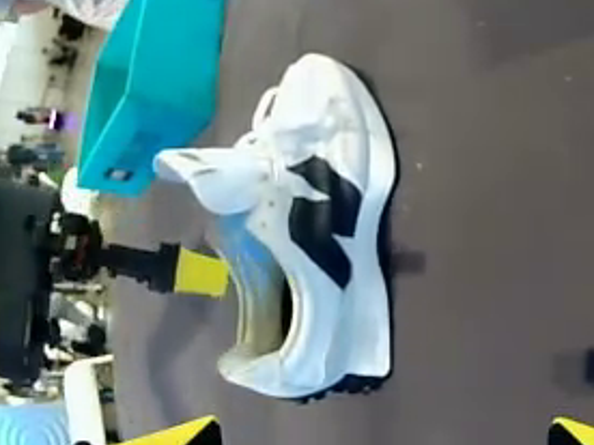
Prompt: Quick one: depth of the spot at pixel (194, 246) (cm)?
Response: 64.6

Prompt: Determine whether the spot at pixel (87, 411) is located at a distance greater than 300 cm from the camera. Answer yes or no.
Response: no

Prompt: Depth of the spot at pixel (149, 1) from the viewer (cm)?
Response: 61.1

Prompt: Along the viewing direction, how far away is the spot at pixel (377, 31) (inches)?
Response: 15.4

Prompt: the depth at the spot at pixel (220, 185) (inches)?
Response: 11.8

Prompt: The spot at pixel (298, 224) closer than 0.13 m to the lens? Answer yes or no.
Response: no

